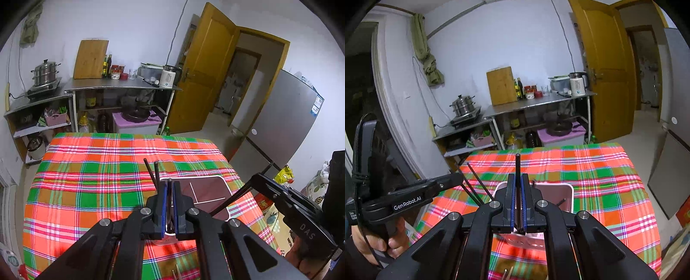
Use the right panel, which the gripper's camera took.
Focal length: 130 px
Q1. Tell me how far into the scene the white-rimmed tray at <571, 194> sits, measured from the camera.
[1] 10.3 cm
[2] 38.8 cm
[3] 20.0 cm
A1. [3] 20.0 cm

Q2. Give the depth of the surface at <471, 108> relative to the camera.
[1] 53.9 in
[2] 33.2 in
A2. [1] 53.9 in

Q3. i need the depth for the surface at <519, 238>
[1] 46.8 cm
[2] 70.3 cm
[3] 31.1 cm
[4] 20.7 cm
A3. [4] 20.7 cm

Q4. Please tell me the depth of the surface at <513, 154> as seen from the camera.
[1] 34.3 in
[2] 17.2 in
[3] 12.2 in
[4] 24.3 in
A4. [4] 24.3 in

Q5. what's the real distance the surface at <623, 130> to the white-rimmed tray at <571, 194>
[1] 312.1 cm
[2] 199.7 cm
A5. [2] 199.7 cm

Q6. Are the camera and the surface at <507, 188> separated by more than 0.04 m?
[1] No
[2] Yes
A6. [2] Yes

